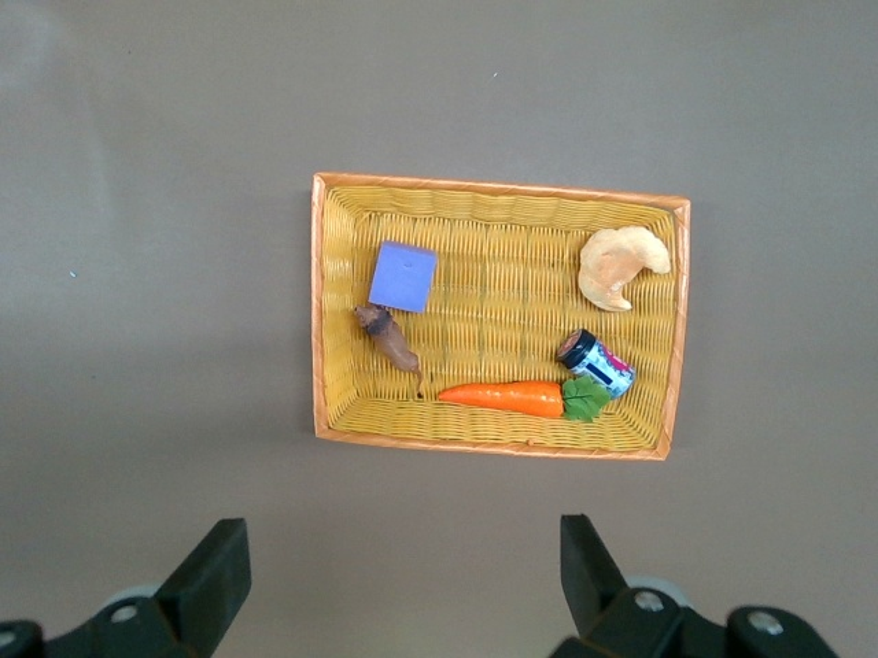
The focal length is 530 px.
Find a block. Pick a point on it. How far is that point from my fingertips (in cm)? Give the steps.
Where the fingertips would meet: at (407, 524), depth ≈ 16.4 cm
Block: at (404, 267), depth ≈ 55.3 cm
Ahead = object depth − fingertip depth = 55.3 − 16.4 = 38.9 cm
Right of the fingertips ≈ -2.9 cm
Down from the fingertips ≈ -12.5 cm
Distance = √(ahead² + right² + down²) = √(38.9² + (-2.9)² + (-12.5)²) = 41.0 cm
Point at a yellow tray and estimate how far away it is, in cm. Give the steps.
Position in the image: (508, 302)
Edge pixels: (312, 307), (685, 329)
Size in pixels = √((685 − 312)² + (329 − 307)²) = 374 px
Real size ≈ 39.6 cm
Depth = focal length × real size / size in pixels = 530 × 39.6 / 374 = 56.1 cm
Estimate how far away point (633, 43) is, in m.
0.587
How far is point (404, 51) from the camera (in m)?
0.590
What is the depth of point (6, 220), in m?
0.614
